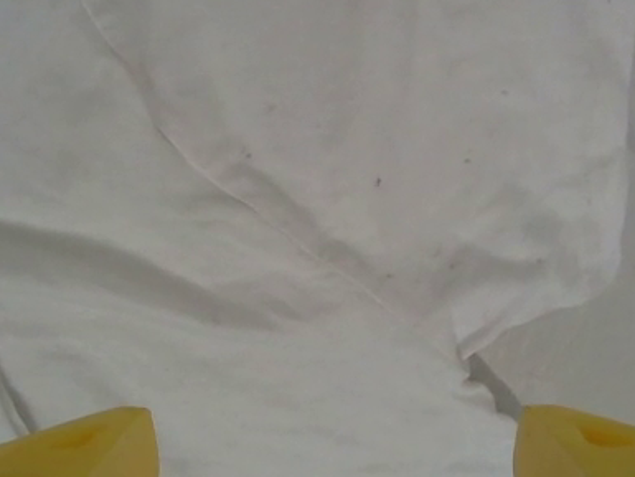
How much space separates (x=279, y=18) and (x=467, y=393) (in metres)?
0.16

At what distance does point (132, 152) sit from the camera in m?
0.18

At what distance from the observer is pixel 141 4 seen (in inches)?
6.68

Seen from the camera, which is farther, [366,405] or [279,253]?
[366,405]

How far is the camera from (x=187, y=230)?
195 mm

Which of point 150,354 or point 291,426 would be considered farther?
point 291,426

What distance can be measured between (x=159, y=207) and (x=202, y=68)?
42 mm

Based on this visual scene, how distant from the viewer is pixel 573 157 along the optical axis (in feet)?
0.80

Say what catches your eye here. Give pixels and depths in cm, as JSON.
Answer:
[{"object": "wrinkled sleeve cloth", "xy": [357, 113], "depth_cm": 20.3}]

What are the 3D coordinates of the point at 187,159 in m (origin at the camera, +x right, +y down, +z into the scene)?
(-0.038, -0.023, 0.188)

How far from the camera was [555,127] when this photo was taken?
0.24 m

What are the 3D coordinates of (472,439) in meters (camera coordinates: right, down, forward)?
(0.064, 0.083, 0.271)

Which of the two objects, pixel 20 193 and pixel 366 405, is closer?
pixel 20 193

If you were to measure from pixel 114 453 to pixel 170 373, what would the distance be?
0.13 m

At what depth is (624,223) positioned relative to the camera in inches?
10.45

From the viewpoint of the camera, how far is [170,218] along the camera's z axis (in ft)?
0.63

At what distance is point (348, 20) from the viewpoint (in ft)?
0.63
